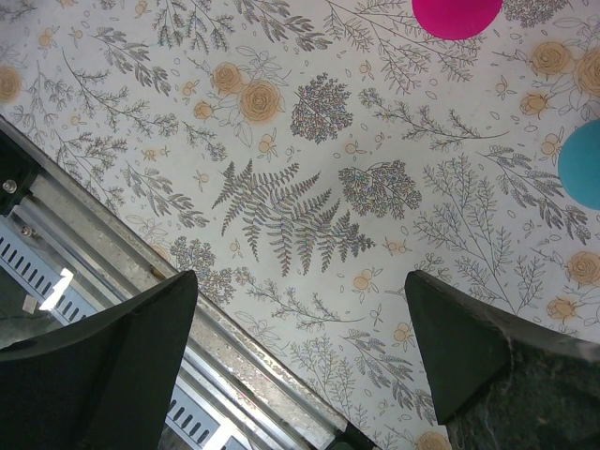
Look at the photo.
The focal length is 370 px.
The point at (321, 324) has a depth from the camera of 0.34 metres.
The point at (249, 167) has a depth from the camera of 0.35 metres.
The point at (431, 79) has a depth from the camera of 0.32 metres.
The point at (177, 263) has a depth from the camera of 0.37 metres.
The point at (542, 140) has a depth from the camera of 0.30 metres.
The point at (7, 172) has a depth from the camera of 0.38 metres.
